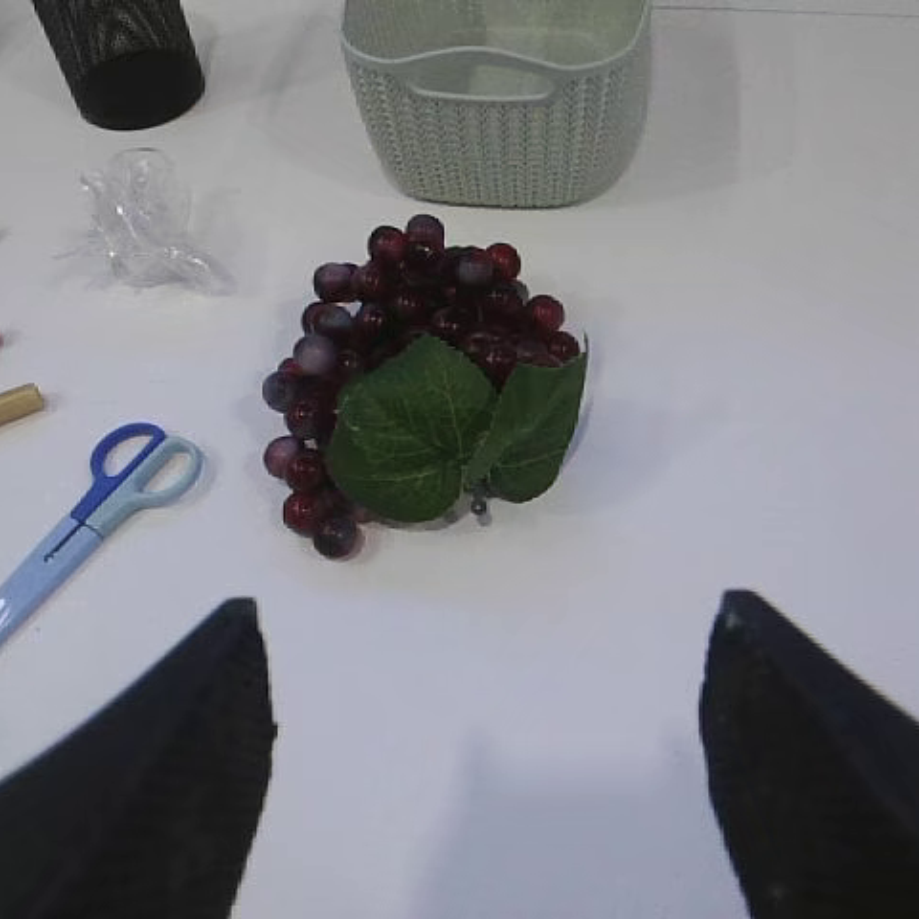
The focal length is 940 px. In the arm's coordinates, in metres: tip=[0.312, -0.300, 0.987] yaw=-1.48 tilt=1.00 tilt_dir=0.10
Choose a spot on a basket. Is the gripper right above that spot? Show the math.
Basket: pixel (496, 98)
Going straight down, the gripper lands at: (487, 873)
Offset right in the image ≈ 0.011 m
Offset up in the image ≈ 0.327 m
Image right, in the arm's axes = (cos(yaw), sin(yaw)) = (cos(-1.48), sin(-1.48)) = (0.091, -0.996)
Image up, in the arm's axes = (-sin(yaw), cos(yaw)) = (0.996, 0.091)
Move = offset right × image right + offset up × image up = 0.011 × (0.091, -0.996) + 0.327 × (0.996, 0.091) = (0.327, 0.019) m
Goal = tip + move = (0.312, -0.300) + (0.327, 0.019) = (0.639, -0.281) m
Length of the move = √(0.327² + 0.019²) = 0.328 m
Lined up (within 0.02 m)? 0.328 ≥ 0.02, so no
